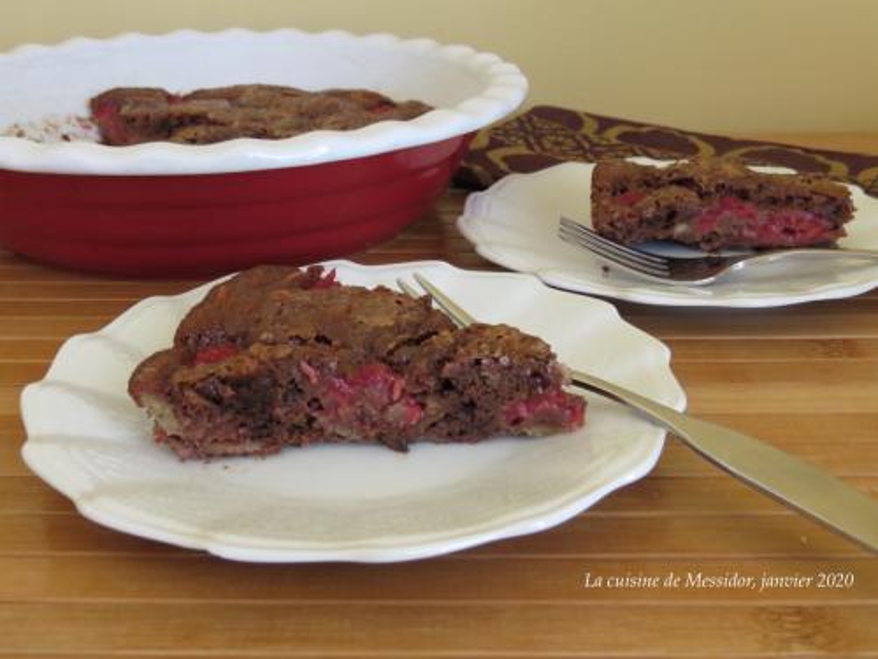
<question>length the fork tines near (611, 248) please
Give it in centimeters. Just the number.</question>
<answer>4.5</answer>
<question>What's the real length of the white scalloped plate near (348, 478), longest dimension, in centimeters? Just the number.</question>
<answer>19.7</answer>
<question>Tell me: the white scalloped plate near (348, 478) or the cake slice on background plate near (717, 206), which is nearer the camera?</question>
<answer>white scalloped plate</answer>
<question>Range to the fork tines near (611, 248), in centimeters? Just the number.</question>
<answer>60.6</answer>
